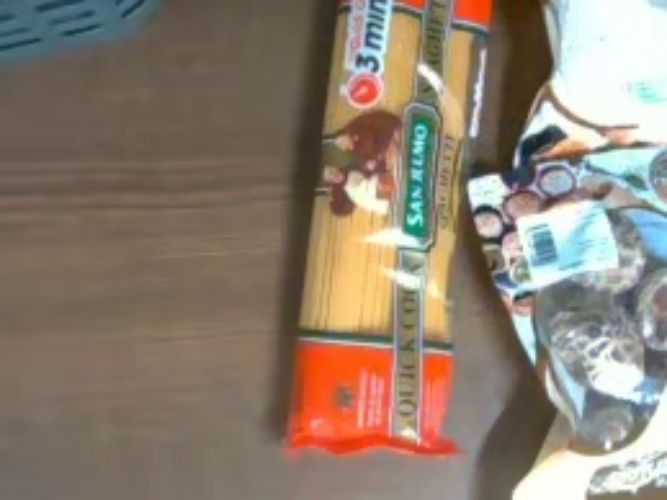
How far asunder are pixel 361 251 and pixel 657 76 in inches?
8.03

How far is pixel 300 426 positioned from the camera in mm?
441

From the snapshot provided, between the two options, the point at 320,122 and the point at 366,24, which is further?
the point at 320,122

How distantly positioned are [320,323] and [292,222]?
6.6 cm

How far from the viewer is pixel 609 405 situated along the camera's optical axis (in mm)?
442

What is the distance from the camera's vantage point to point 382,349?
1.422ft

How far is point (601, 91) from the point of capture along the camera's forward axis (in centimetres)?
46.6

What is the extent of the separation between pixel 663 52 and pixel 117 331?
34.8 cm

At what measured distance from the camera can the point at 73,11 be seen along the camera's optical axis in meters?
0.397

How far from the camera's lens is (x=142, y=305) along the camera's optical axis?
0.470 m

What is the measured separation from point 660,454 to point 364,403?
0.165m

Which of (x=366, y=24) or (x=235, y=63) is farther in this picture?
(x=235, y=63)

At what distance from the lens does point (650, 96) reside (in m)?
0.468

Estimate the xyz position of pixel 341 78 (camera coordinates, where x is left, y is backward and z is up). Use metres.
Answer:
(-0.005, -0.453, 0.094)

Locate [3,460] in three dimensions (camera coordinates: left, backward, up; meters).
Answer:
(0.170, -0.461, -0.108)

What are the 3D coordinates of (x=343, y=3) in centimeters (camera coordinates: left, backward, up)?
(-0.6, -45.8, 13.8)

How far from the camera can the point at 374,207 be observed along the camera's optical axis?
1.445ft

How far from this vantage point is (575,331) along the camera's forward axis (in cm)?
44.7

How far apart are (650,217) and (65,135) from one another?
0.332m

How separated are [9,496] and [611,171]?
1.205 feet
